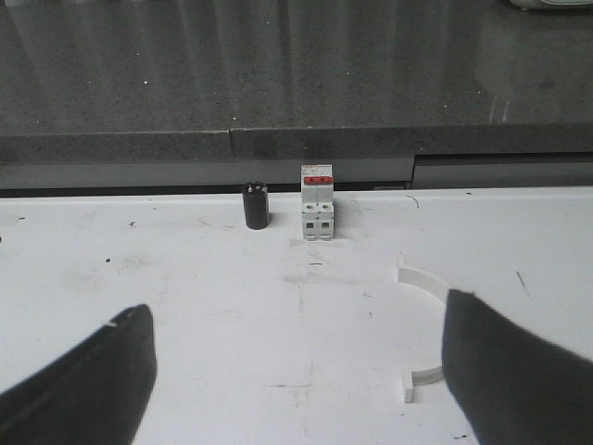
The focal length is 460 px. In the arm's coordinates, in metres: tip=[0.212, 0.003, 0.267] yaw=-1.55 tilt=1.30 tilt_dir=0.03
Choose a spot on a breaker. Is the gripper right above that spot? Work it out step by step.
Breaker: pixel (316, 178)
Going straight down, the gripper lands: below the image
Gap right in the image ≈ 0.009 m
Gap up in the image ≈ 0.348 m
Image right, in the arm's axes = (cos(yaw), sin(yaw)) = (cos(-1.55), sin(-1.55)) = (0.021, -1.000)
Image up, in the arm's axes = (-sin(yaw), cos(yaw)) = (1.000, 0.021)
Move = gap right × image right + gap up × image up = 0.009 × (0.021, -1.000) + 0.348 × (1.000, 0.021) = (0.348, -0.002) m
New position = tip + move = (0.212, 0.003) + (0.348, -0.002) = (0.560, 0.001) m
Distance to move = √(0.348² + (-0.002)²) = 0.348 m
Lined up (within 0.02 m)? 0.348 ≥ 0.02, so no
